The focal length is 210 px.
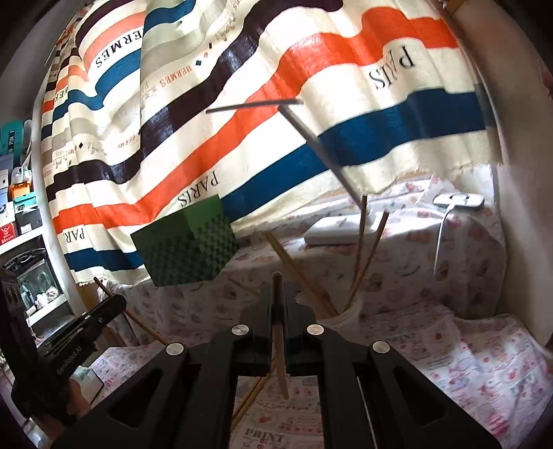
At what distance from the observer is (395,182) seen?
0.884ft

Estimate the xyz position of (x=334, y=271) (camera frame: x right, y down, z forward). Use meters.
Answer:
(0.092, 0.062, 0.328)

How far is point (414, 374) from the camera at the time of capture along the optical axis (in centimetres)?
4.4

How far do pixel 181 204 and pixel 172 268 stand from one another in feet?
0.61

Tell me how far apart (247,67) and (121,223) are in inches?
18.14

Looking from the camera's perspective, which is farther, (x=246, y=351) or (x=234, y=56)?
(x=234, y=56)

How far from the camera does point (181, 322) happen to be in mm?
461

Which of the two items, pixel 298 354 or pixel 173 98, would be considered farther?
pixel 173 98

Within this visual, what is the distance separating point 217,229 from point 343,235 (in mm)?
239

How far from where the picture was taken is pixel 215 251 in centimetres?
38.6

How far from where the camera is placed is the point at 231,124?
0.41 m

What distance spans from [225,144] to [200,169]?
0.295 ft

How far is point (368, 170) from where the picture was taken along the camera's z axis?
0.26m

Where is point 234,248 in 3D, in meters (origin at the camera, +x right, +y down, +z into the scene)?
(-0.092, 0.034, 0.455)

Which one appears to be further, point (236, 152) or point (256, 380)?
point (236, 152)

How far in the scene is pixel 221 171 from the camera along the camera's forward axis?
456mm

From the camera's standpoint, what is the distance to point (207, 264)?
1.161ft

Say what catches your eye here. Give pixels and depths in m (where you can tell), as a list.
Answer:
- cup (346, 316): 0.235 m
- wall (518, 242)
